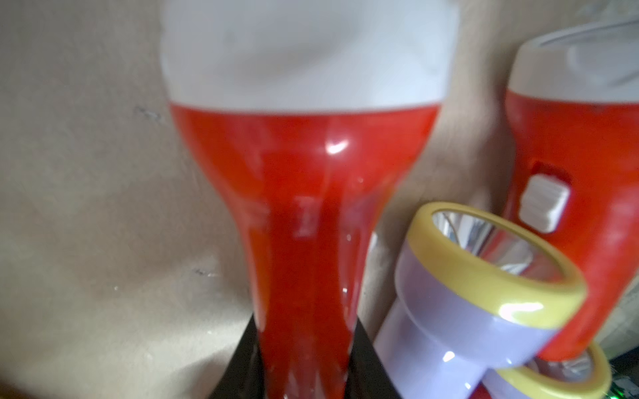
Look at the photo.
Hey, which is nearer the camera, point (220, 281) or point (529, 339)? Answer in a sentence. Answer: Of point (220, 281) and point (529, 339), the camera is closer to point (529, 339).
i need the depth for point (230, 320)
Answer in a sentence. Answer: Point (230, 320) is at a depth of 9.0 cm.
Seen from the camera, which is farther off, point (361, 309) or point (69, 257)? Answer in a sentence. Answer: Of point (361, 309) and point (69, 257), the one sitting further away is point (361, 309).
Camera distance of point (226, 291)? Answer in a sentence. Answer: From the look of it, point (226, 291) is 8.4 cm from the camera.
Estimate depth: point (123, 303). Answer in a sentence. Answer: The camera is separated from point (123, 303) by 7.7 cm.
